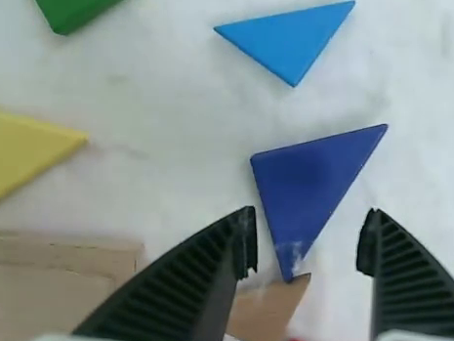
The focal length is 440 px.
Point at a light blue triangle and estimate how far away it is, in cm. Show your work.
Location: (288, 39)
Endpoints: (284, 13), (297, 84)
Span in the image = sqrt((297 - 284)**2 + (84 - 13)**2) = 72 px
True span ~ 2.6 cm
Depth = focal length * true span / span in the image = 440 * 2.6 / 72 = 15.9 cm
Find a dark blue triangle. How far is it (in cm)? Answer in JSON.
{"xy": [313, 175], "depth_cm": 17.1}
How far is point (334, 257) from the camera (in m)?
0.18
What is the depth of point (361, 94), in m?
0.16
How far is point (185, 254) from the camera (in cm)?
10.5
